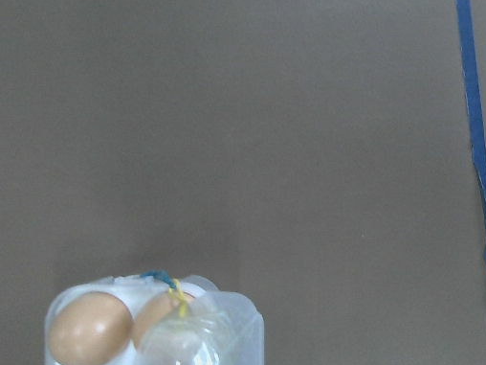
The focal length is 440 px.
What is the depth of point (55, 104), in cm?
30.5
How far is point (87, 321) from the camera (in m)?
0.254
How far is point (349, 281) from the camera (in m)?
0.308
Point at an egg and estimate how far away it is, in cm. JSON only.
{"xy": [90, 330], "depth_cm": 25.3}
